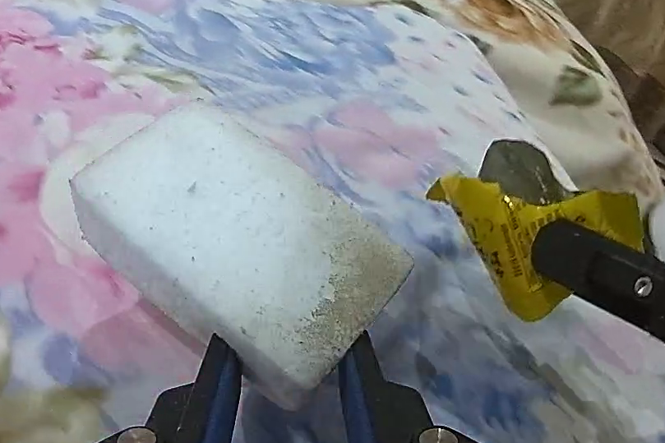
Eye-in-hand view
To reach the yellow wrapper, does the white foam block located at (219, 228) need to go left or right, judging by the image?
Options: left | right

right

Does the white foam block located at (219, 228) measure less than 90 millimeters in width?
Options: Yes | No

Yes

